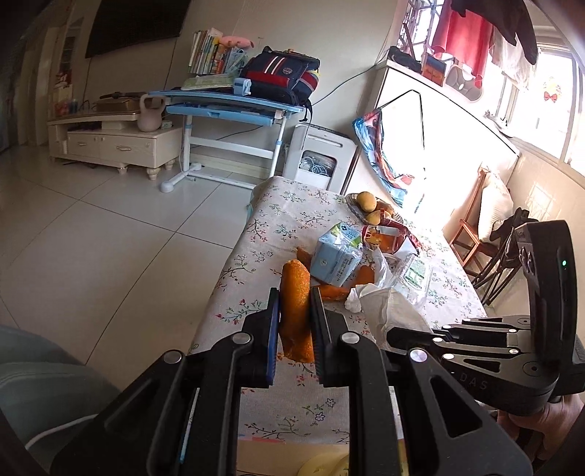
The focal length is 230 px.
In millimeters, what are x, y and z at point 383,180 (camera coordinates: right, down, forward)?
(524, -323, 1183)

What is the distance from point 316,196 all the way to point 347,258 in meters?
0.294

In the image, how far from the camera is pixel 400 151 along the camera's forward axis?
1.105 meters

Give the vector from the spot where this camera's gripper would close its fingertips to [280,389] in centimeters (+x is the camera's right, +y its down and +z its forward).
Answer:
(-1.0, 10.5, 4.5)

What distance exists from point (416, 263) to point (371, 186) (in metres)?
1.054

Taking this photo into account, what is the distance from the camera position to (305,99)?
91.5 centimetres

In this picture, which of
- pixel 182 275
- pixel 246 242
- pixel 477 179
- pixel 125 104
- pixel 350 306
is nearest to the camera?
pixel 350 306

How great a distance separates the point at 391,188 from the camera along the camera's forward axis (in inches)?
47.13

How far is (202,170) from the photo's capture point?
4.730 ft

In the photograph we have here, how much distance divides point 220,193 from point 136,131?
2.353 ft

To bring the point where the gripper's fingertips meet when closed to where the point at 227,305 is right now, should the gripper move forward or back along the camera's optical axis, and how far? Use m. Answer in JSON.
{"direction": "forward", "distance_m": 0.106}

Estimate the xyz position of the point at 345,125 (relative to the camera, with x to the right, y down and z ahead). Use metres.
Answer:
(0.346, -0.716, 1.287)

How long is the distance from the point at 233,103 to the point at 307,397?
1114 millimetres

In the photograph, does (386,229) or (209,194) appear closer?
(386,229)

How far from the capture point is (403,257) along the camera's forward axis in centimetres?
32.1

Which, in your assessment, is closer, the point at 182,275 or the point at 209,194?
the point at 182,275

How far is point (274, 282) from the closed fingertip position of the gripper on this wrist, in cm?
15.9

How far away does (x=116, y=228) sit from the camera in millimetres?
832

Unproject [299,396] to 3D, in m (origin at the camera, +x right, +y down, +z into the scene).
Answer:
(0.008, 0.148, 0.173)

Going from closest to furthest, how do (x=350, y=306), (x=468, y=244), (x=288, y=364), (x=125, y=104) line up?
(x=288, y=364), (x=350, y=306), (x=125, y=104), (x=468, y=244)

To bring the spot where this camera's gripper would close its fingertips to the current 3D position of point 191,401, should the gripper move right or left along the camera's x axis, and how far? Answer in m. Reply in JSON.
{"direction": "left", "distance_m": 0.035}

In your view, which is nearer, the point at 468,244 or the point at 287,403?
the point at 287,403

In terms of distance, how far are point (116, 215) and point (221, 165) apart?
0.826 meters

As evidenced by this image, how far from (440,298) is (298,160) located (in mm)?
1072

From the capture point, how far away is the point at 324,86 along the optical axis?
3.810ft

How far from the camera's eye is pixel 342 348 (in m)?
0.076

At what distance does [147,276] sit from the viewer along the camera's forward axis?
70.7cm
